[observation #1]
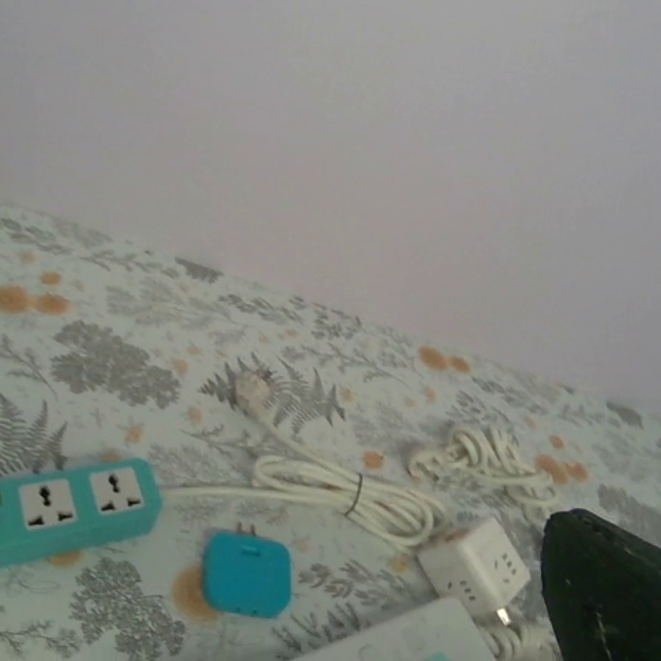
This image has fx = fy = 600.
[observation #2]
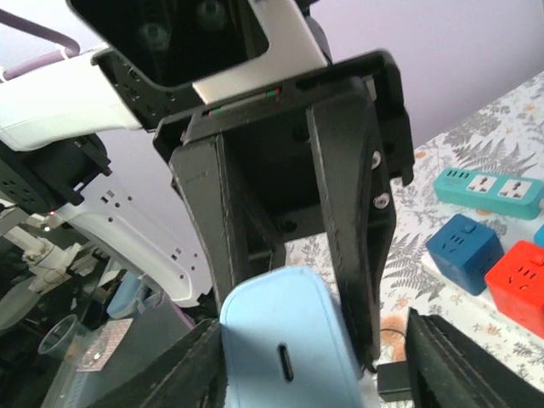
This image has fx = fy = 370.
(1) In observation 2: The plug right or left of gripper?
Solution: Right
